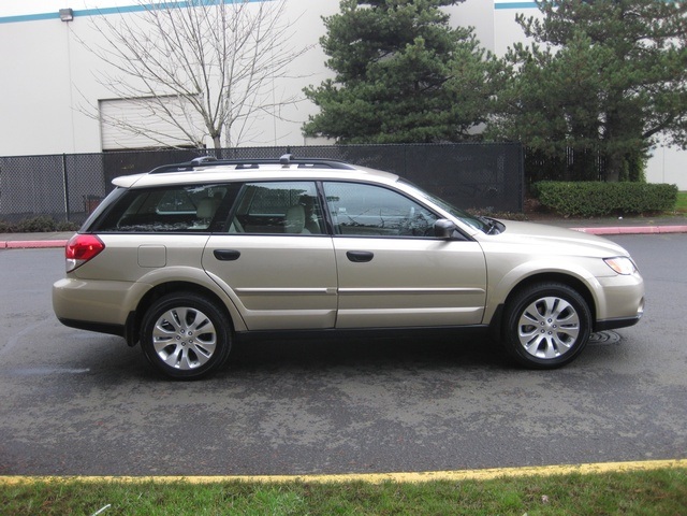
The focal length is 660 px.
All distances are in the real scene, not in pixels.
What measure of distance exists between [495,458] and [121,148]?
77.7ft

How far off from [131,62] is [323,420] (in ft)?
60.2

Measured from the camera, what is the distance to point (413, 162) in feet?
60.4

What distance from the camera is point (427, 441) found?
164 inches

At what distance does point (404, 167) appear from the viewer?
726 inches

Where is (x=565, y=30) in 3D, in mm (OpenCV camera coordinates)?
(6099, -6247, 18266)

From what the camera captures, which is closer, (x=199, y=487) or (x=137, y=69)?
(x=199, y=487)

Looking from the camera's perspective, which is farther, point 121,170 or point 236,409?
point 121,170

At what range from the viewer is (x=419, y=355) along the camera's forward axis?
19.6ft

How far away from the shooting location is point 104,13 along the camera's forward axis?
2359 centimetres

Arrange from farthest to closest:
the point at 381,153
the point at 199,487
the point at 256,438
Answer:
the point at 381,153
the point at 256,438
the point at 199,487

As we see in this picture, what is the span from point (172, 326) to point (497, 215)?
1450 centimetres

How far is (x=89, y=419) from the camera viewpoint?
4652mm

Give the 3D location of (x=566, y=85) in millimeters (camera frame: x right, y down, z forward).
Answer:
(5405, -4181, 16109)

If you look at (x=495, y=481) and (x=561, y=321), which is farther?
(x=561, y=321)

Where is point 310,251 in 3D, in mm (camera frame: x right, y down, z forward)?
(-257, -55, 5203)

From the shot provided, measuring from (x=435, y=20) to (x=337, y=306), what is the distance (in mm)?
16945

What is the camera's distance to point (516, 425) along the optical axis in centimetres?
436

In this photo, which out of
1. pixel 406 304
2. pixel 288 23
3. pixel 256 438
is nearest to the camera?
pixel 256 438

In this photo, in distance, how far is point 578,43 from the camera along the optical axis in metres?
15.8

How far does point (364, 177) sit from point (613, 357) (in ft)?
8.74

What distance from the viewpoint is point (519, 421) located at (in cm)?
441

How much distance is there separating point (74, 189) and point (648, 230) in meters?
15.5
